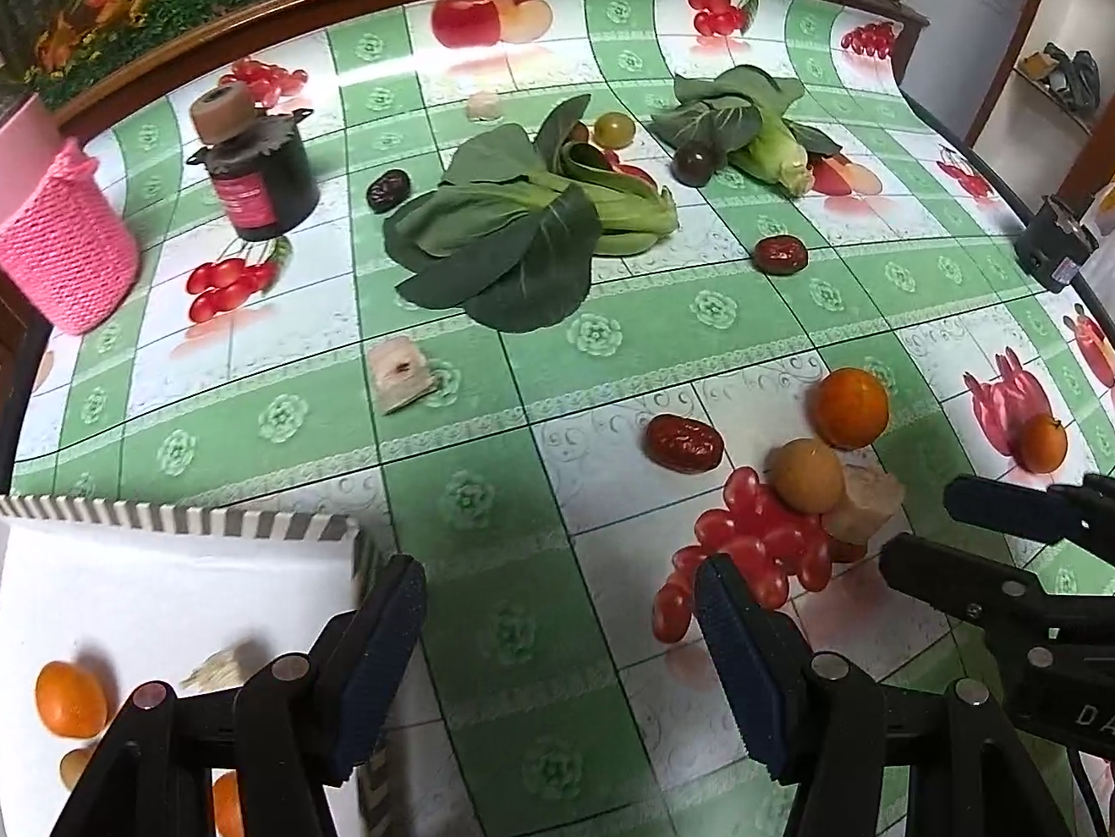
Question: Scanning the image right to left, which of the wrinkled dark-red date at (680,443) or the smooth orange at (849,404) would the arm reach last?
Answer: the wrinkled dark-red date

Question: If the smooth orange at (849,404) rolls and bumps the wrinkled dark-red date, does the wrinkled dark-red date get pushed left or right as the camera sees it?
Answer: left

